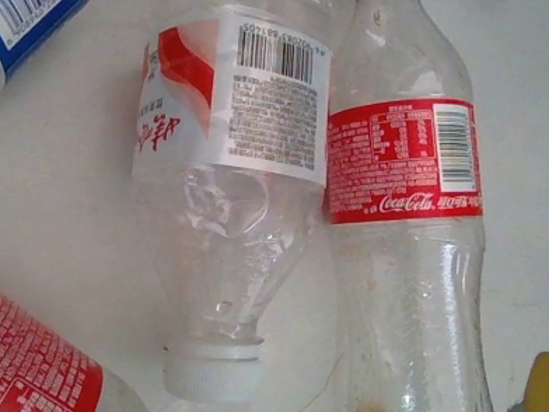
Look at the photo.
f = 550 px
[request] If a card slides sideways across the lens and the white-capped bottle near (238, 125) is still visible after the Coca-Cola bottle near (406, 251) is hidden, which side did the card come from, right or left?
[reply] right
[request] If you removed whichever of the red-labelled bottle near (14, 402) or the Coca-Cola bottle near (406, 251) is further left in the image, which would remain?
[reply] the Coca-Cola bottle
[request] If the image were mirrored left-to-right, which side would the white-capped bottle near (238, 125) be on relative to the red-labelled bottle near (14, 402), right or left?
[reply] left
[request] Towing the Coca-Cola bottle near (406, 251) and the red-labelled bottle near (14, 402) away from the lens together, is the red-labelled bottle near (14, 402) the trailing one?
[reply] yes
